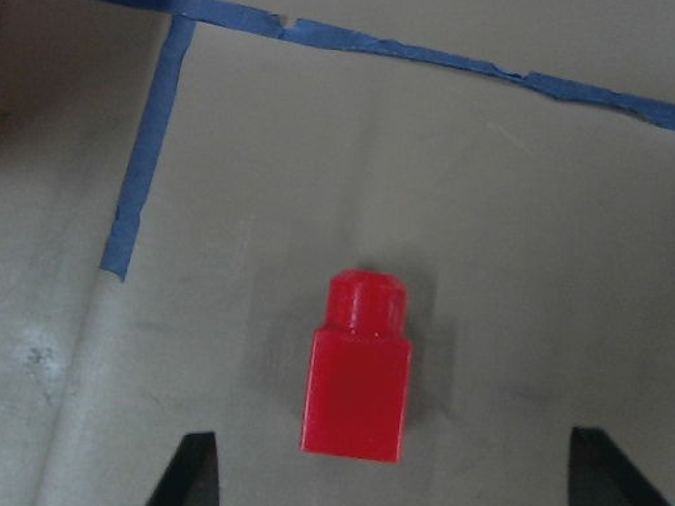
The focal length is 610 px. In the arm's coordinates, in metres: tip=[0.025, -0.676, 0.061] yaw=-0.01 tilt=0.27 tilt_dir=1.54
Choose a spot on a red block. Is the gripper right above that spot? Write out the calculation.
Red block: at (356, 401)
Where the gripper would land: (384, 430)
Error right in the image ≈ -0.008 m
Error up in the image ≈ 0.008 m
Image right, in the arm's axes = (cos(yaw), sin(yaw)) = (cos(-0.01), sin(-0.01)) = (1.000, -0.010)
Image up, in the arm's axes = (-sin(yaw), cos(yaw)) = (0.010, 1.000)
Move = error right × image right + error up × image up = -0.008 × (1.000, -0.010) + 0.008 × (0.010, 1.000) = (-0.008, 0.008) m
New position = tip + move = (0.025, -0.676) + (-0.008, 0.008) = (0.017, -0.668) m
Length of the move = √((-0.008)² + 0.008²) = 0.011 m
Lined up (within 0.02 m)? 0.011 < 0.02, so yes
